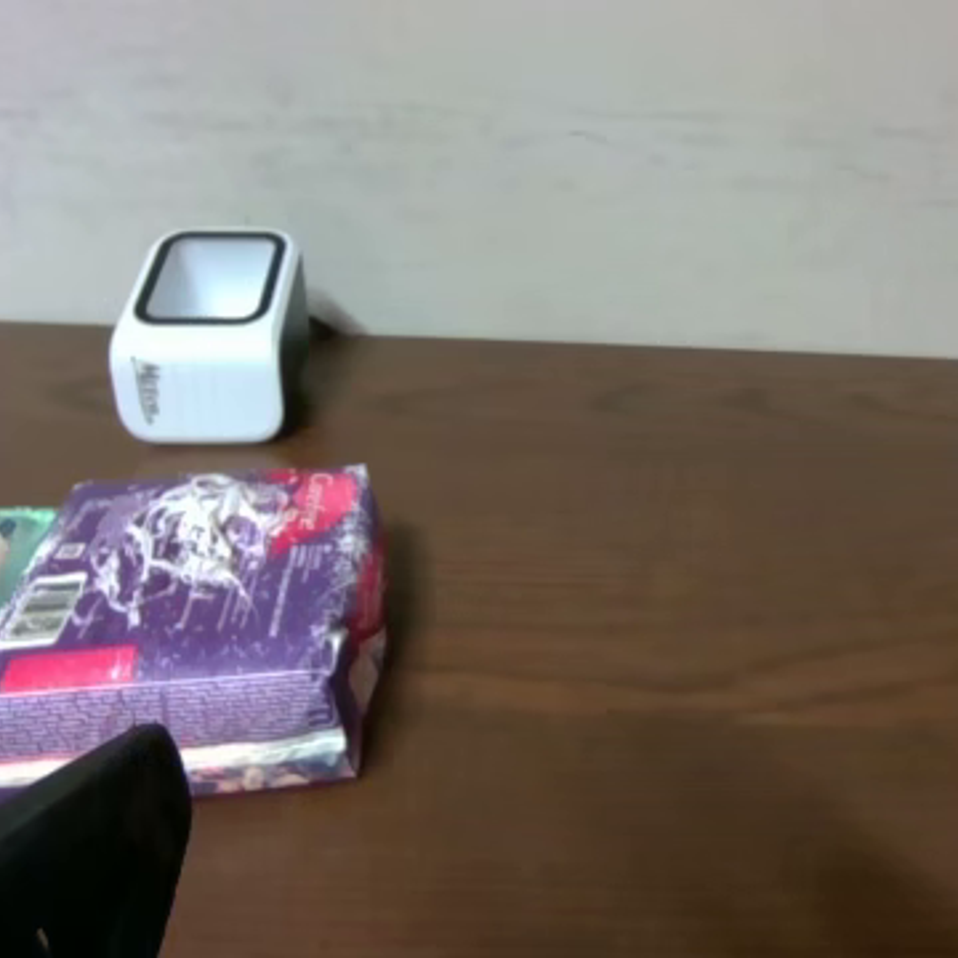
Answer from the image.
Work out how far the gripper fingertips are from the purple box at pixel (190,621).
=> 0.216 meters
